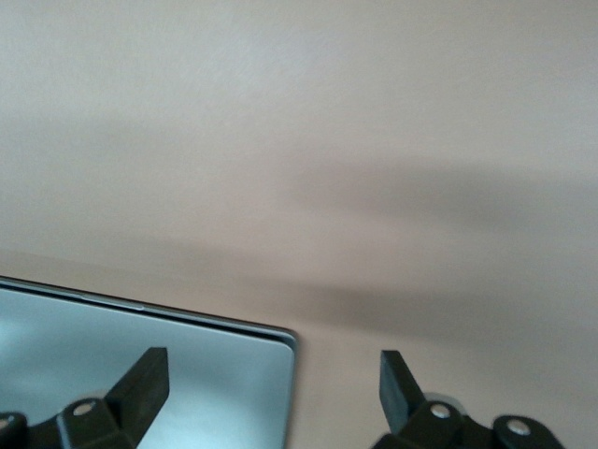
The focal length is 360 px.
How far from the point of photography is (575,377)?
10.33 inches

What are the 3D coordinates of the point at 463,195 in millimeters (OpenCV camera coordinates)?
(108, -20, 240)

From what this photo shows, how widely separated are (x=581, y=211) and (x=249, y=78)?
0.23m

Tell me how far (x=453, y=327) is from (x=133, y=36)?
0.999 feet

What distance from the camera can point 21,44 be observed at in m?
0.25

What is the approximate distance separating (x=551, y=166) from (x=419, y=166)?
0.08 meters

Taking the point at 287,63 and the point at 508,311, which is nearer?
the point at 287,63

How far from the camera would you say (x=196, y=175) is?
261 millimetres

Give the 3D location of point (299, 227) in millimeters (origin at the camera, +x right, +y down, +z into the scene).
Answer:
(-1, 1, 260)

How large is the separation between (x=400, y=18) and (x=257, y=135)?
4.53 inches

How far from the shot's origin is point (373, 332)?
0.27 m

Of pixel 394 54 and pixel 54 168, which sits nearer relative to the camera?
pixel 394 54

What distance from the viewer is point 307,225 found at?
0.26 meters

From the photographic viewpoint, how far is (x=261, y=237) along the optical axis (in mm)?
266

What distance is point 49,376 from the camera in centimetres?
31.9

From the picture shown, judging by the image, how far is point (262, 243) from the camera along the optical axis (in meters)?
0.27

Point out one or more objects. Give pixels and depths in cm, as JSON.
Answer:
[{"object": "lid", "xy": [214, 374], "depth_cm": 29.2}]

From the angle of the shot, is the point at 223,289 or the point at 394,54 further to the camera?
the point at 223,289
